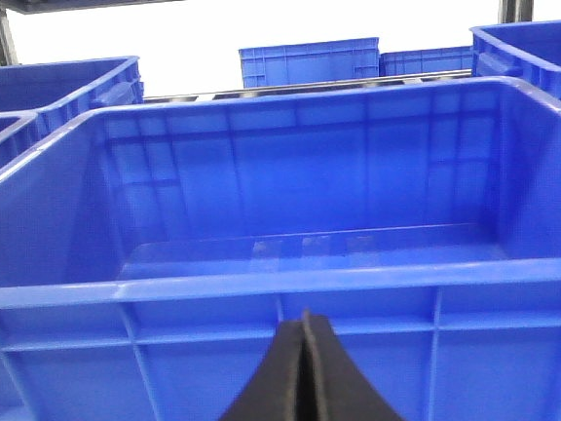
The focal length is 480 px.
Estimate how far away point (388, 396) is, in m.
0.230
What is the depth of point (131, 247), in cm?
53.1
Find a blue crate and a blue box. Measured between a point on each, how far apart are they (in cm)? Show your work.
Blue crate: pixel (334, 60), depth ≈ 139.1 cm
Blue box: pixel (428, 60), depth ≈ 163.5 cm
Gap in the image plane ≈ 34.5 cm
Depth gap = 163.5 − 139.1 = 24.4 cm
Total distance = √(gap in the image plane² + depth gap²) = √(34.5² + 24.4²) = 42.3 cm
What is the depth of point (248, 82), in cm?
141.0
